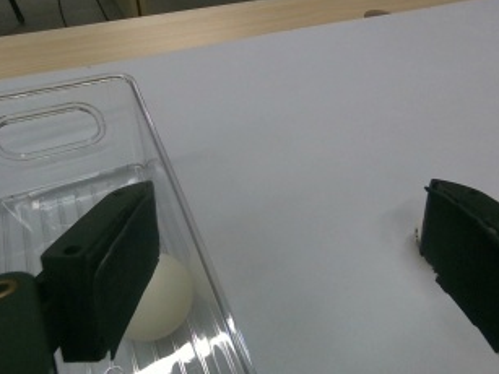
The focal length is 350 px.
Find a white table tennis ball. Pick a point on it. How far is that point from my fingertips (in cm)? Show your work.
Where the fingertips would meet: pixel (285, 202), depth ≈ 11.4 cm
White table tennis ball: pixel (163, 309), depth ≈ 16.3 cm
Forward = object depth - fingertip depth = 16.3 - 11.4 = 4.9 cm
Right of the fingertips ≈ -5.2 cm
Down from the fingertips ≈ 5.3 cm
Straight-line distance = sqrt(forward^2 + right^2 + down^2) = sqrt(4.9^2 + (-5.2)^2 + 5.3^2) = 8.9 cm
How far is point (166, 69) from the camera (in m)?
0.31
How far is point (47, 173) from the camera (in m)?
0.22
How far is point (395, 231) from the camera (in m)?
0.23
